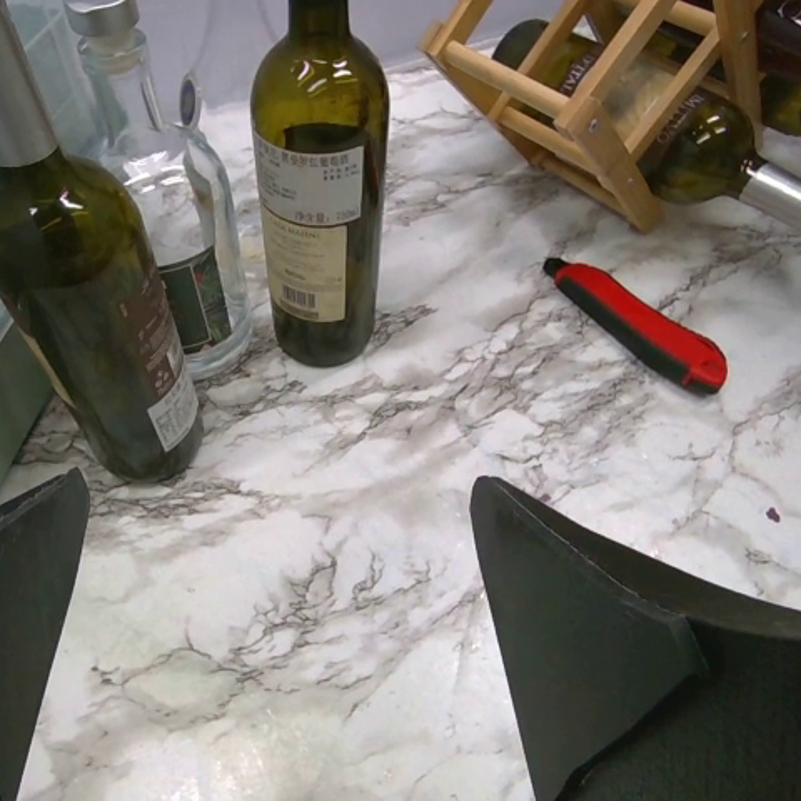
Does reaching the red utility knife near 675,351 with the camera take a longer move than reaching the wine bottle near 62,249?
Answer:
yes
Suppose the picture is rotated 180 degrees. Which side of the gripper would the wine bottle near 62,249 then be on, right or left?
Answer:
right
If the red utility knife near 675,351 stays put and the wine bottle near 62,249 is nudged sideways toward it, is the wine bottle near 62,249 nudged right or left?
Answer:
right
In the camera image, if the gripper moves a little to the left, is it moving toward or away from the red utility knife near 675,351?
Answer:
away from
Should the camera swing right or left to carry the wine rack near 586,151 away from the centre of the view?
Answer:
left
